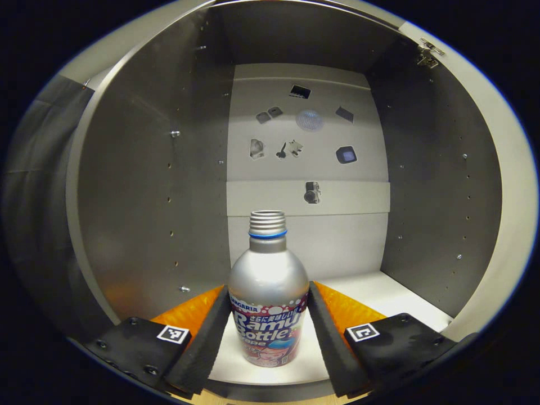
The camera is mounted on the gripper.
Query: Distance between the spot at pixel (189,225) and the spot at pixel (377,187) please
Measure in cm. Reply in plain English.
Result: 38.4 cm
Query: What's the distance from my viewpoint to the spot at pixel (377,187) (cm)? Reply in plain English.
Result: Roughly 35.7 cm from the viewpoint.
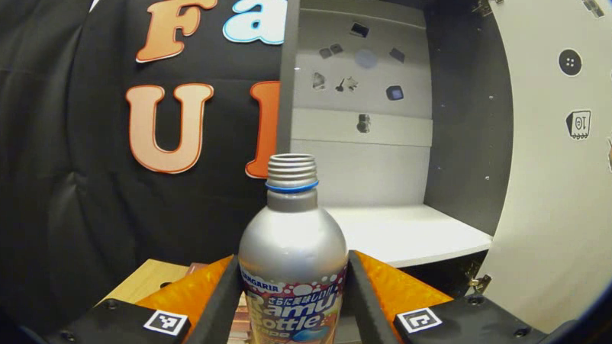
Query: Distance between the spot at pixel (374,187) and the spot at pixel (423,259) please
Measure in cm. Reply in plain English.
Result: 31.3 cm
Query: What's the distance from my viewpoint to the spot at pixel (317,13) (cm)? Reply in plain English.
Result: Roughly 52.6 cm from the viewpoint.
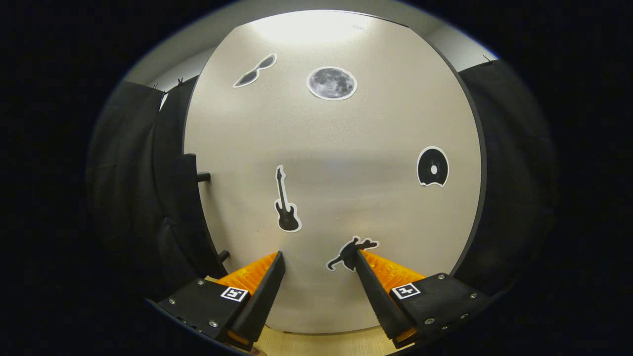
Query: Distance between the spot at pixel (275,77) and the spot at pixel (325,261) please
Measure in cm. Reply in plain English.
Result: 21.1 cm
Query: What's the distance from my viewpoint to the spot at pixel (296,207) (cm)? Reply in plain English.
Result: Roughly 13.0 cm from the viewpoint.
